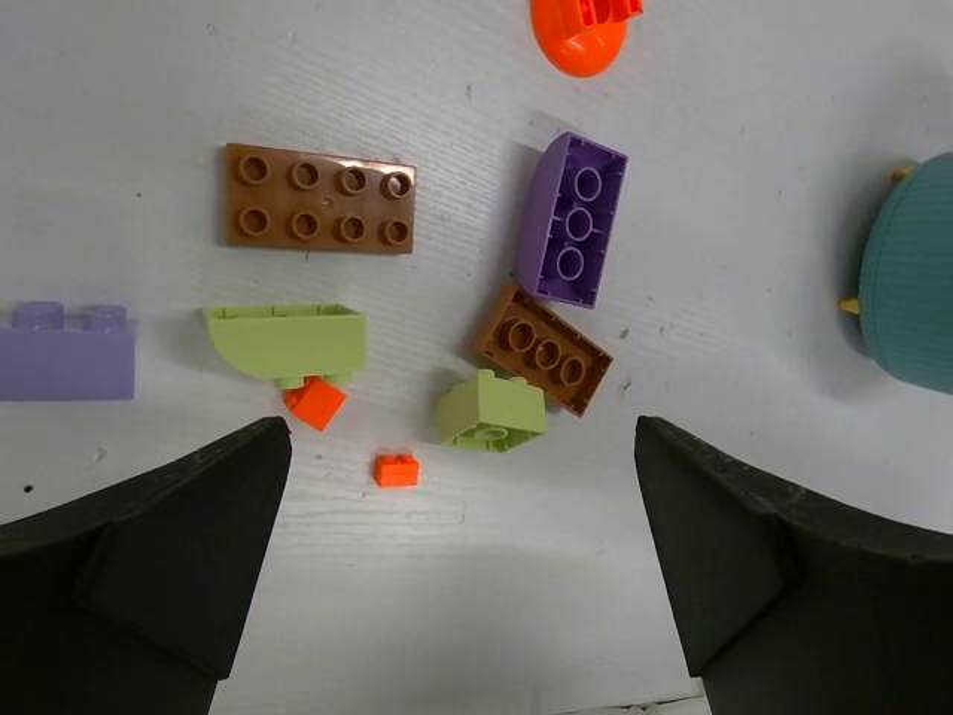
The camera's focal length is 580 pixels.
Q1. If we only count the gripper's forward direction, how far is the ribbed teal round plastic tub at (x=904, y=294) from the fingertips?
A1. Roughly 14.3 centimeters

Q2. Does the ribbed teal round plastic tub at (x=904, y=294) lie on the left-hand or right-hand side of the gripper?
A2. Right

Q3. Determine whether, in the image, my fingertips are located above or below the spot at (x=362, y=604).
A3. Above

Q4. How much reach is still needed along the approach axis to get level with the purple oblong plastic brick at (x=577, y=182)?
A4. Roughly 11.7 centimeters

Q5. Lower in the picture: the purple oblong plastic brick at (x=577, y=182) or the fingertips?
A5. The fingertips

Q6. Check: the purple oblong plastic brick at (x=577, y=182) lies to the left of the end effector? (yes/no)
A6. No

